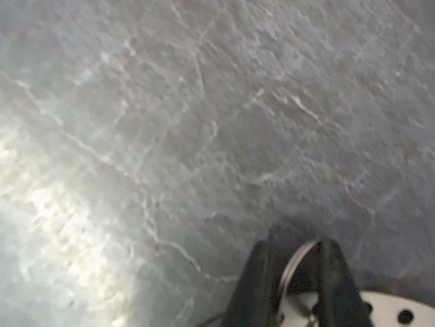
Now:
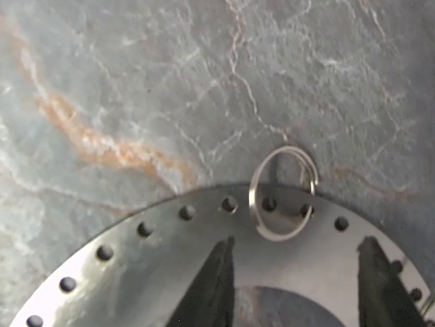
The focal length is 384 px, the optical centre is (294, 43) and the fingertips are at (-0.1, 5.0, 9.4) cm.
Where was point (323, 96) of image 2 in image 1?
[270, 219]
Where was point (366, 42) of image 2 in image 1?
[299, 135]
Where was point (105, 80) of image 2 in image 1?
[21, 314]
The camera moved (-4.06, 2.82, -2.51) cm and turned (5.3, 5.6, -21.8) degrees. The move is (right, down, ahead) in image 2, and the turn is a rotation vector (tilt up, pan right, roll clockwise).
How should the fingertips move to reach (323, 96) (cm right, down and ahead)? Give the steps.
Same point in image 1: (270, 219)
Lens distortion: small
Without the rotation = (270, 219) rotated by (-5.3, -5.6, 21.8) degrees = (155, 236)
Parallax in x = 155 - 323 = -168 px
Pixels from centre = 155 - 294 = -139 px
Depth = (focal length × move right - pixels from centre × move ahead) / parallax = (384 × (-4.06) - (-139) × (-2.51)) / (-168) = (-1559.04 - 348.89) / (-168) = -1907.93 / (-168) = 11.4 cm
Right of the camera = (x - centre x) × depth / focal length = (323 - 294) × 11.4 / 384 = 0.9 cm
Down from the camera = (y - centre y) × depth / focal length = (96 - 43) × 11.4 / 384 = 1.6 cm
From the fingertips = (right, down, depth) - fingertips = (0.9, 1.6, 11.4) - (-0.1, 5.0, 9.4) = (1.0, -3.4, 2.0) cm
Is that point where the fingertips would close? no
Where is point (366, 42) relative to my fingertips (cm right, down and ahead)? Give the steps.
Same point in image 1: (299, 135)
Lens distortion: small
Without the rotation = (299, 135) rotated by (-5.3, -5.6, 21.8) degrees = (219, 161)
Parallax in x = 219 - 366 = -147 px
Pixels from centre = 219 - 294 = -75 px
Depth = (focal length × move right - pixels from centre × move ahead) / parallax = (384 × (-4.06) - (-75) × (-2.51)) / (-147) = (-1559.04 - 188.25) / (-147) = -1747.29 / (-147) = 11.9 cm
Right of the camera = (x - centre x) × depth / focal length = (366 - 294) × 11.9 / 384 = 2.2 cm
Down from the camera = (y - centre y) × depth / focal length = (42 - 43) × 11.9 / 384 = 0.0 cm
From the fingertips = (right, down, depth) - fingertips = (2.2, 0.0, 11.9) - (-0.1, 5.0, 9.4) = (2.3, -5.0, 2.5) cm
Is that point where the fingertips would close? no
